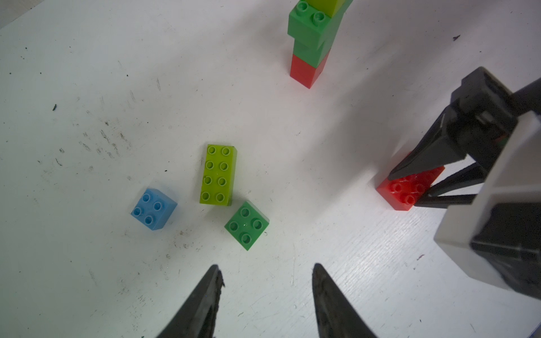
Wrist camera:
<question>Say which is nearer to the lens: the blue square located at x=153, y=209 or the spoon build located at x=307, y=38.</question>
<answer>the spoon build</answer>
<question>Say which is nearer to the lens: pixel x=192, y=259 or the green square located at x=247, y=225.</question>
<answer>the green square located at x=247, y=225</answer>
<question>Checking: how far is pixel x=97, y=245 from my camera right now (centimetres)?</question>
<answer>about 22.1 centimetres</answer>
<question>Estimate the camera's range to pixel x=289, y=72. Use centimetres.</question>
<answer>about 25.2 centimetres</answer>
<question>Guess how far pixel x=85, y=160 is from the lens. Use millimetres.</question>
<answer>about 240 millimetres</answer>
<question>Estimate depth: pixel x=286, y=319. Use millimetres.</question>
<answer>about 202 millimetres</answer>
